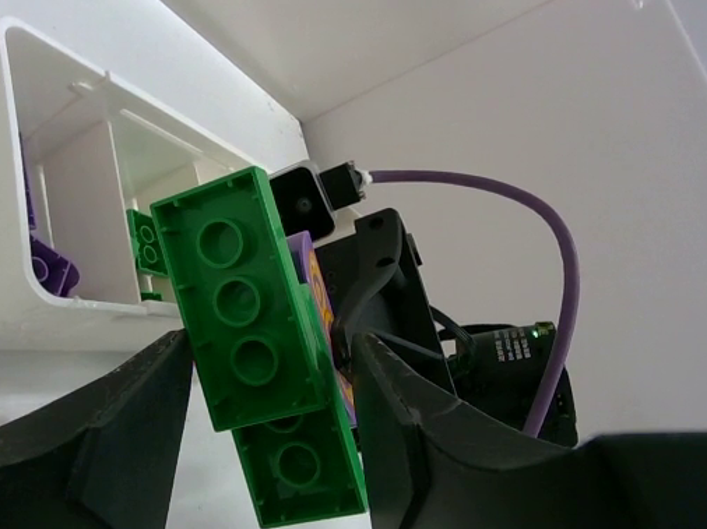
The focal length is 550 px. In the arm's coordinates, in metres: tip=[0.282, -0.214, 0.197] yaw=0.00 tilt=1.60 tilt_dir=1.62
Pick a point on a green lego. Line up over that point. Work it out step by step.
Green lego: pixel (249, 311)
Spot straight below the gripper: (279, 343)
Error right in the image ≈ -0.013 m
Error up in the image ≈ 0.003 m
Image right, in the arm's axes = (cos(yaw), sin(yaw)) = (cos(0.00), sin(0.00)) = (1.000, 0.000)
Image up, in the arm's axes = (-sin(yaw), cos(yaw)) = (0.000, 1.000)
Move = error right × image right + error up × image up = -0.013 × (1.000, 0.000) + 0.003 × (0.000, 1.000) = (-0.013, 0.003) m
Goal = tip + move = (0.282, -0.214) + (-0.013, 0.003) = (0.269, -0.211) m
Distance to move = √((-0.013)² + 0.003²) = 0.013 m
Lined up before the move (within 0.02 m)? 0.013 < 0.02, so yes
